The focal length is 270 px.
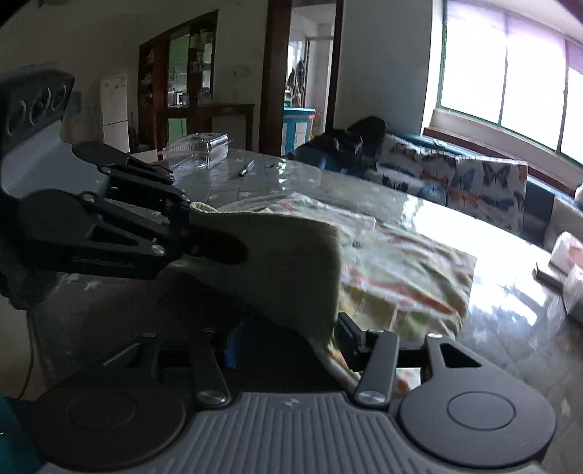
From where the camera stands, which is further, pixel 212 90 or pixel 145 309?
pixel 212 90

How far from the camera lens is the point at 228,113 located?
2.50 metres

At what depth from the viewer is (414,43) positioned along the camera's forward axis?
57.73 inches

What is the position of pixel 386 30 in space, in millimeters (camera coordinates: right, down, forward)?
(764, -1772, 1522)

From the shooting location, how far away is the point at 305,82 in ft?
12.31

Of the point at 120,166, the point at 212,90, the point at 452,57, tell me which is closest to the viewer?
the point at 120,166

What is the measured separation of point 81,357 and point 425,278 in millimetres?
375

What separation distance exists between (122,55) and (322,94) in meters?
3.61

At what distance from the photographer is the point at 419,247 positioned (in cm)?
36.8

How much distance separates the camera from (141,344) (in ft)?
0.26

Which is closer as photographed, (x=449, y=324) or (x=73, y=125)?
(x=449, y=324)

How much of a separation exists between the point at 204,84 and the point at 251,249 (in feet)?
12.49

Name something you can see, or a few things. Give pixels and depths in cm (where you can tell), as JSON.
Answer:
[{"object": "pen", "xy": [247, 168], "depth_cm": 62.2}, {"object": "clear plastic container", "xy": [199, 149]}, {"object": "hem", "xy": [284, 263]}]

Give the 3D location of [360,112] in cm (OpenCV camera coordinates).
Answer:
(58.3, -116.2, 200.1)

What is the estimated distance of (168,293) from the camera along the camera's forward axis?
10.11 inches

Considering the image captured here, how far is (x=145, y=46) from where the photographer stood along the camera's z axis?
3155 mm

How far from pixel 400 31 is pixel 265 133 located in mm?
1709

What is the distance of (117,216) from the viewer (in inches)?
4.91
